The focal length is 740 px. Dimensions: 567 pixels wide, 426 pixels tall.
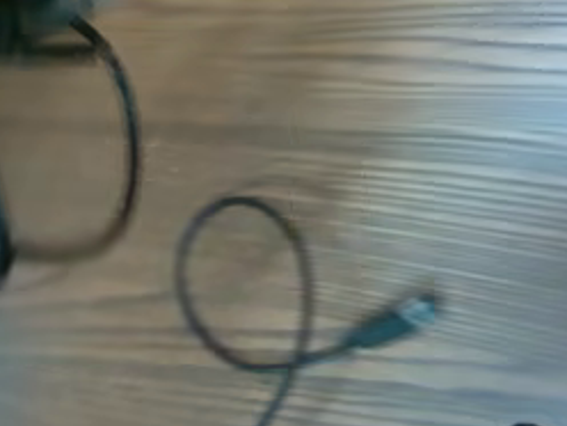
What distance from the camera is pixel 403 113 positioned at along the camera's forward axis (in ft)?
1.12

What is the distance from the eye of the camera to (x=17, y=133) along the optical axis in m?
0.44

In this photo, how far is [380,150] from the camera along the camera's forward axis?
34.7cm

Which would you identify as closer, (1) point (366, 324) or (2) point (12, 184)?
(1) point (366, 324)

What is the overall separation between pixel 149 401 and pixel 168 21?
21.1 cm

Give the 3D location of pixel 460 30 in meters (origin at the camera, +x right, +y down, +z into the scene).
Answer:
(0.072, -0.076, 0.327)

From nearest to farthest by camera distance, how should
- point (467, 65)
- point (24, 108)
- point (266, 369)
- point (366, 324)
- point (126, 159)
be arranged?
point (467, 65)
point (366, 324)
point (266, 369)
point (126, 159)
point (24, 108)

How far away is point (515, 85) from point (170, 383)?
0.23 m

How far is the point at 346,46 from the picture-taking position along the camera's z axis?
0.35 meters

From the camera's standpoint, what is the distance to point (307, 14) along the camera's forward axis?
0.35 meters

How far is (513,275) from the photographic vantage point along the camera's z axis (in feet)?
1.08

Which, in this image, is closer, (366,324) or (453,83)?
(453,83)

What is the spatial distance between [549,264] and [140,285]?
20.5 cm

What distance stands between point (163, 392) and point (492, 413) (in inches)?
6.71

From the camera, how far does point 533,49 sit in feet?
1.04

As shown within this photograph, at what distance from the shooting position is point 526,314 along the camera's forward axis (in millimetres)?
329

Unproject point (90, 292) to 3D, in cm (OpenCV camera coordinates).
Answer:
(-11.4, 4.7, 42.8)

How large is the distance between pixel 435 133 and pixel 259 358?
14.1cm

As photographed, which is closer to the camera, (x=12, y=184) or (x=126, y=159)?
(x=126, y=159)

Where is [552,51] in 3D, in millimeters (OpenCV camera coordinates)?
(103, -64, 314)

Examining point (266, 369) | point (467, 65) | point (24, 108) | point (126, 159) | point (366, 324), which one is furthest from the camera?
point (24, 108)

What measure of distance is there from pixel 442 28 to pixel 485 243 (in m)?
0.09

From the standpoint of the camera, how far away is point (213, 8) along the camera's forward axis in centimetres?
37.5
